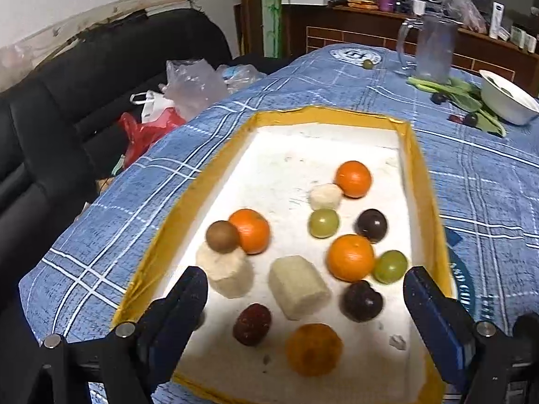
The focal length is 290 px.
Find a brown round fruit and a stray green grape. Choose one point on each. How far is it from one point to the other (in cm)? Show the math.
Brown round fruit: at (222, 236), depth: about 17.8 cm
Stray green grape: at (367, 64), depth: about 58.3 cm
Difference across the image: about 36.3 cm
Depth difference = 58.3 - 17.8 = 40.5 cm
Straight-line distance = sqrt(difference across the image^2 + depth difference^2) = sqrt(36.3^2 + 40.5^2) = 54.4 cm
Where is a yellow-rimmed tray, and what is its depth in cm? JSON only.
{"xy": [424, 175], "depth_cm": 23.4}
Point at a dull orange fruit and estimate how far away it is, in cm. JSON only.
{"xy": [313, 348], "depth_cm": 14.0}
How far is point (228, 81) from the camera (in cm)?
96.1
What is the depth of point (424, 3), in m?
1.000
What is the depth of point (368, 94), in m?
0.448
